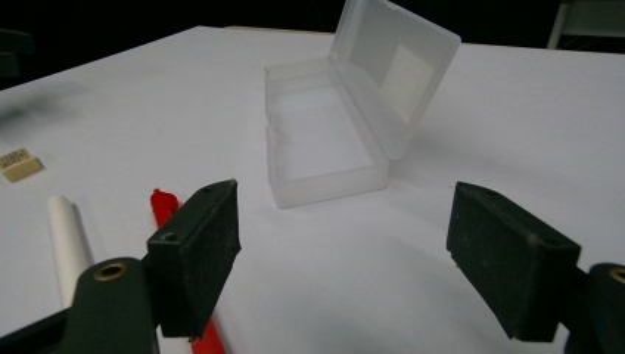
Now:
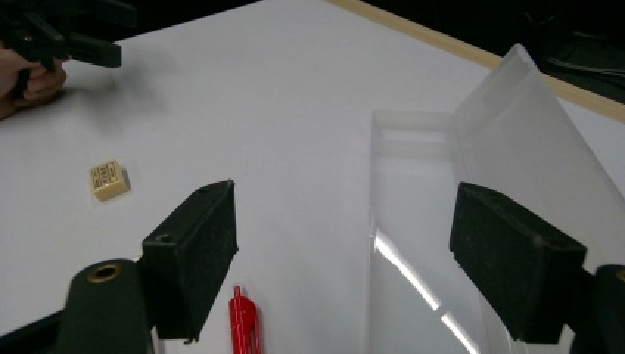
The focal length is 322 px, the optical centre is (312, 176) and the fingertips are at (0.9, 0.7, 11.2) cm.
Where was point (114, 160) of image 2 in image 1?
[22, 147]
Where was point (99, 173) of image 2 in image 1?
[7, 158]
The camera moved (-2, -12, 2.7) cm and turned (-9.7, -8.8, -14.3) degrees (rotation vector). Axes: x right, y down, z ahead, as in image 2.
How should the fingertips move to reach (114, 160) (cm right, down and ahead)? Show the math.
Same point in image 1: (22, 147)
Lens distortion: small
Corrected for the turn = (22, 147) rotated by (9.7, 8.8, 14.3) degrees = (111, 37)
Disparity in y = 37 − 160 = -123 px
Pixels from centre = 37 − 176 = -139 px
Depth = (focal length × move down − pixels from centre × move ahead) ÷ disparity = (322 × (-12) − (-139) × 2.7) ÷ (-123) = (-3864 − (-375.3)) ÷ (-123) = -3488.7 ÷ (-123) = 28.4 cm
Right of the camera ≈ -17.7 cm
Down from the camera ≈ -1.5 cm
Offset = (right, down, depth) − fingertips = (-17.7, -1.5, 28.4) − (0.9, 0.7, 11.2) = (-18.6, -2.2, 17.2) cm
Is that point where the fingertips would close? no
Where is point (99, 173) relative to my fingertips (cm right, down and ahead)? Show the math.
Same point in image 1: (7, 158)
Lens distortion: small
Corrected for the turn = (7, 158) rotated by (9.7, 8.8, 14.3) degrees = (98, 44)
Disparity in y = 44 − 173 = -129 px
Pixels from centre = 44 − 176 = -132 px
Depth = (focal length × move down − pixels from centre × move ahead) ÷ disparity = (322 × (-12) − (-132) × 2.7) ÷ (-129) = (-3864 − (-356.4)) ÷ (-129) = -3507.6 ÷ (-129) = 27.2 cm
Right of the camera ≈ -18.2 cm
Down from the camera ≈ -0.3 cm
Offset = (right, down, depth) − fingertips = (-18.2, -0.3, 27.2) − (0.9, 0.7, 11.2) = (-19.1, -1.0, 16.0) cm
Is that point where the fingertips would close? no
